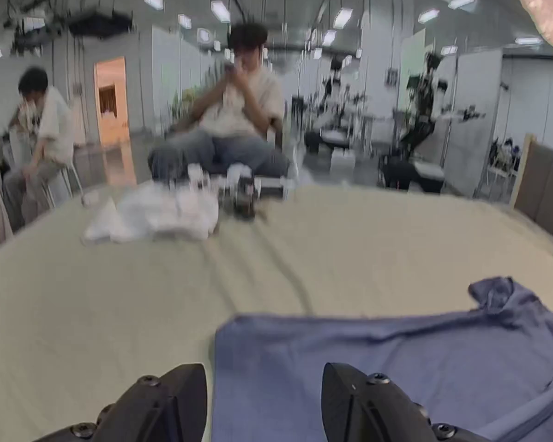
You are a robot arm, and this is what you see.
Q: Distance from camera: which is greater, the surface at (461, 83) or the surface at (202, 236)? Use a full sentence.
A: Of the surface at (461, 83) and the surface at (202, 236), the camera is farther from the surface at (461, 83).
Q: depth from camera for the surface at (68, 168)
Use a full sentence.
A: The surface at (68, 168) lies at roughly 143.2 centimetres from the camera.
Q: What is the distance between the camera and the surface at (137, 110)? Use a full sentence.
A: The camera is separated from the surface at (137, 110) by 584.4 centimetres.
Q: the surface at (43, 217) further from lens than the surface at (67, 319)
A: yes
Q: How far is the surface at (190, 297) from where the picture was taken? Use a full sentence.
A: The surface at (190, 297) has a depth from the camera of 38.0 centimetres.
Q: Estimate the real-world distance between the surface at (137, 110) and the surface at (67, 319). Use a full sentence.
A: The surface at (67, 319) lies at a distance from the surface at (137, 110) of about 712.2 centimetres.
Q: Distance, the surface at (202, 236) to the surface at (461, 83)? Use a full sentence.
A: Measured point to point, the surface at (202, 236) and the surface at (461, 83) are 361.1 centimetres apart.
